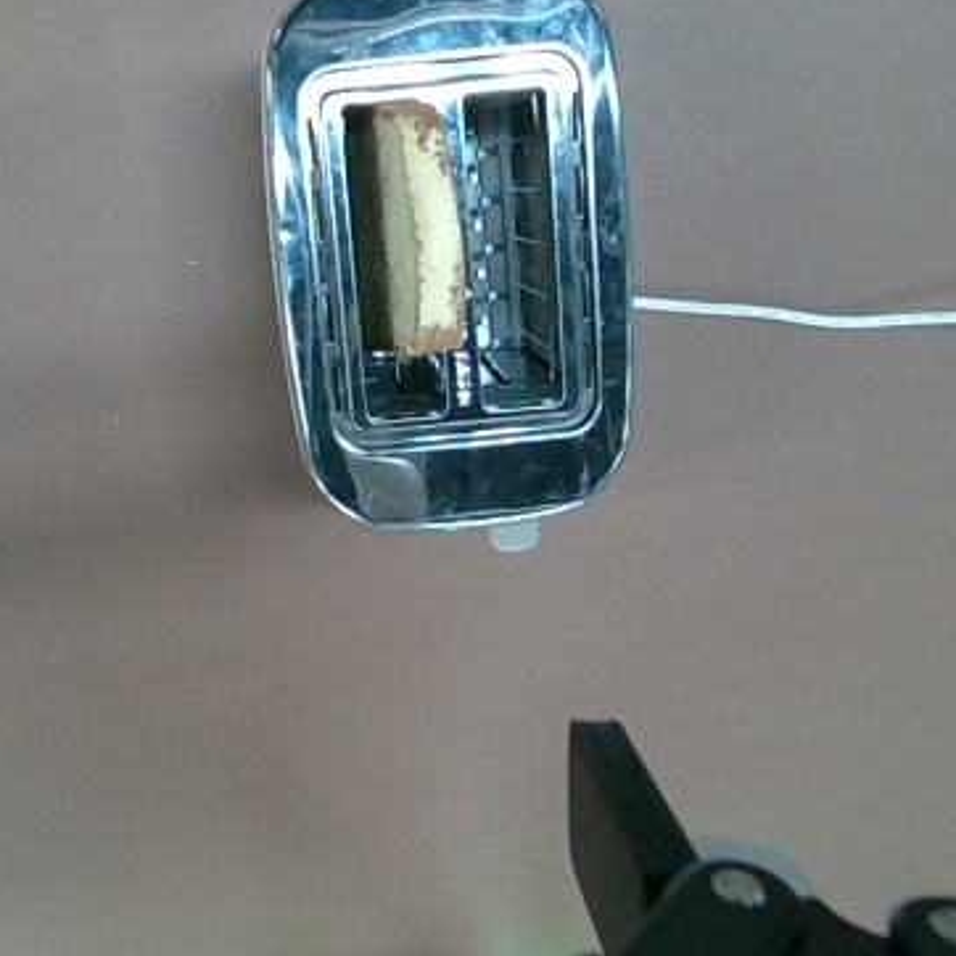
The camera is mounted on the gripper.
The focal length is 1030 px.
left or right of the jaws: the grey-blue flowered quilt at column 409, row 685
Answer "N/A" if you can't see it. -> N/A
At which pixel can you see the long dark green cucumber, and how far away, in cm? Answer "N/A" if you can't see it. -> N/A
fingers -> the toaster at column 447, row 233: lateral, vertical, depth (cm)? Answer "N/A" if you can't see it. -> right: 5.7 cm; up: 8.5 cm; forward: 24.8 cm
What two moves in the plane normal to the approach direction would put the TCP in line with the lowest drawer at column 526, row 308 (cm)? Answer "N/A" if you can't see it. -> N/A
